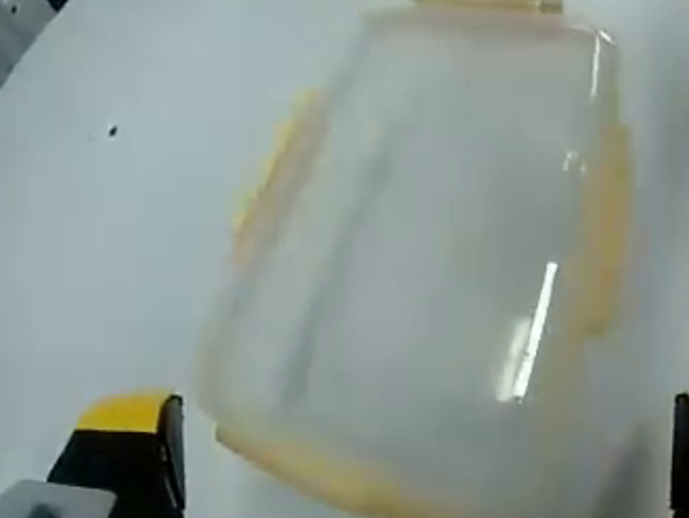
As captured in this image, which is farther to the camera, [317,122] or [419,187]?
[317,122]

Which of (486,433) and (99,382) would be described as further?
(99,382)

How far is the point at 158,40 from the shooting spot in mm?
421

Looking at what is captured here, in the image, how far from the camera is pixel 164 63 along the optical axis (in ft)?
1.264

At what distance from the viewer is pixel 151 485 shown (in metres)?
0.078

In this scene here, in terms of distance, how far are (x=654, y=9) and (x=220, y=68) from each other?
0.330 meters

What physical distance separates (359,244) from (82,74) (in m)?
0.526

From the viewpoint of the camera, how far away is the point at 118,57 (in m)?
0.457

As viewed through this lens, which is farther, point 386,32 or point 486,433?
point 386,32

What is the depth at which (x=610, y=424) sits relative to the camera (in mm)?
141

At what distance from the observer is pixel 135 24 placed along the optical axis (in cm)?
48.7

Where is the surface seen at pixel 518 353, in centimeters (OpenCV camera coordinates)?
(6.8, 4.0, 16.7)

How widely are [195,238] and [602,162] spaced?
0.232 meters

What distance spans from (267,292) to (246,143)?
0.351 feet

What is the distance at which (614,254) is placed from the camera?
0.163 meters

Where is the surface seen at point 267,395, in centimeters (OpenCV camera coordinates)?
(-4.0, 6.6, 20.7)

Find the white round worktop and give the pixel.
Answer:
(65, 231)

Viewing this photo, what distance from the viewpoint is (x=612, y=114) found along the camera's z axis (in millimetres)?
185
